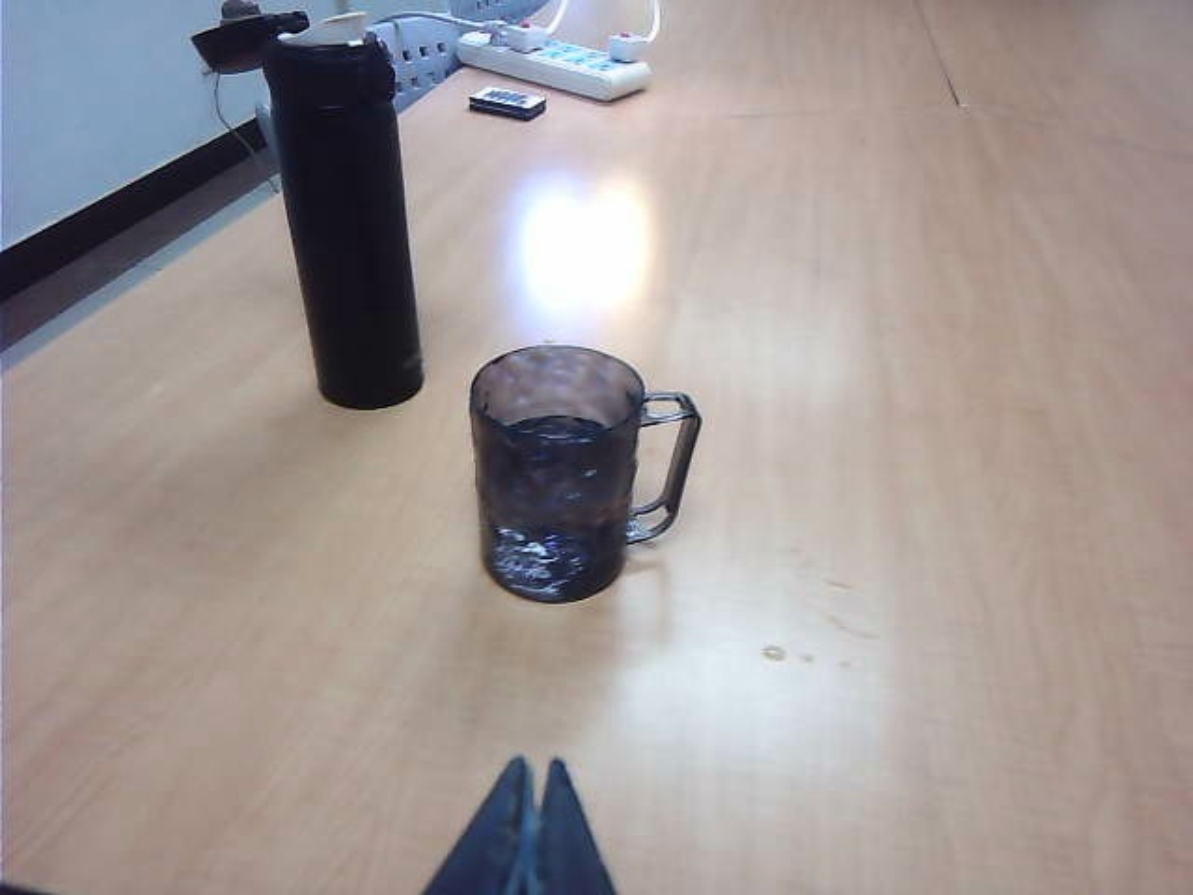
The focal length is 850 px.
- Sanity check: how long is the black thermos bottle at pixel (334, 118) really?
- That's around 20.1 cm.
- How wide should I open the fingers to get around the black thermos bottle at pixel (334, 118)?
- About 6.2 cm, judging by the image.
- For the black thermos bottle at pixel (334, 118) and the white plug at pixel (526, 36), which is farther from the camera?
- The white plug is more distant.
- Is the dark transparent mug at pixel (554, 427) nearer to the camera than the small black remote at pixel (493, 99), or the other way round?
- The dark transparent mug sits closer.
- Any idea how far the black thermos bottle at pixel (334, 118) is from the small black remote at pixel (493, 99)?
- That's roughly 68.9 cm.
